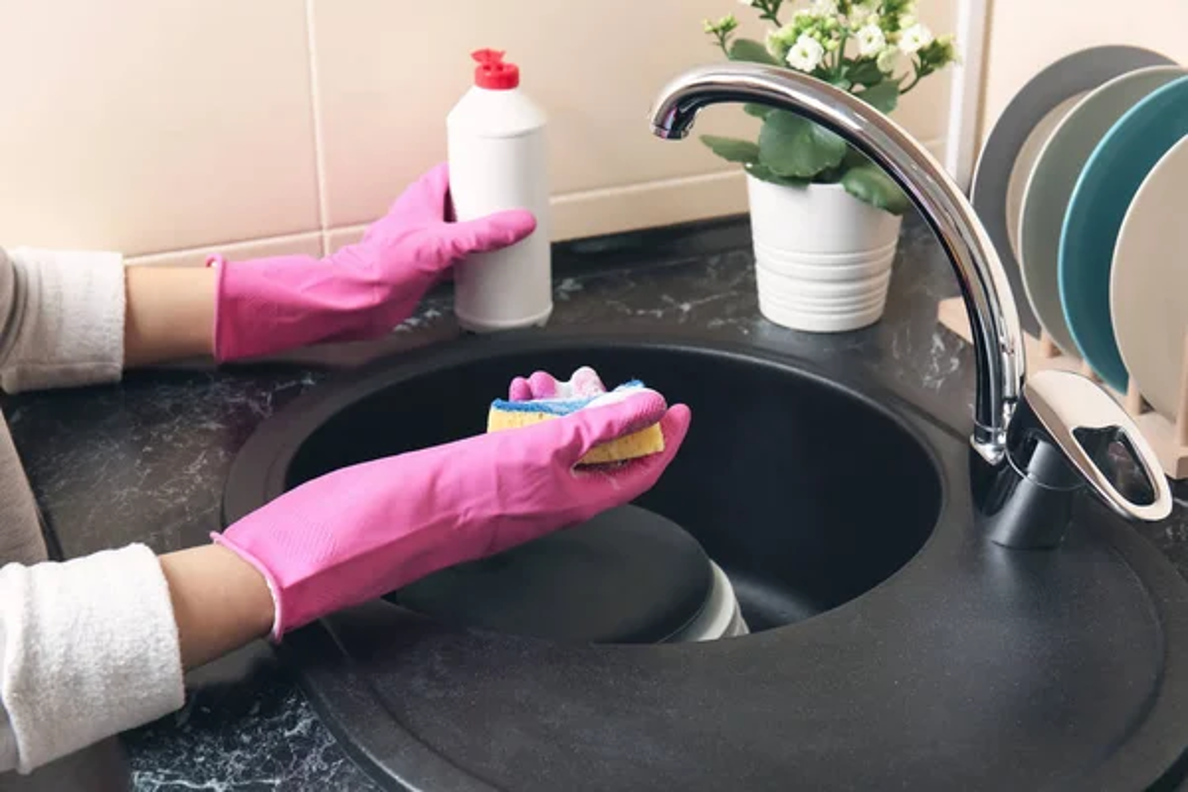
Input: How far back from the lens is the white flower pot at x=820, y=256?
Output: Roughly 1551 millimetres.
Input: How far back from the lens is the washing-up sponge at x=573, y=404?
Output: Roughly 1378 millimetres.
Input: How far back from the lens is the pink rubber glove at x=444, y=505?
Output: Roughly 1273 millimetres.
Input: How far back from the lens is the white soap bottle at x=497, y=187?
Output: Roughly 1524 millimetres.
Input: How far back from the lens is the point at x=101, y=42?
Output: Roughly 1506 millimetres.
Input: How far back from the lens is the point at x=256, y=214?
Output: Roughly 1598 millimetres.
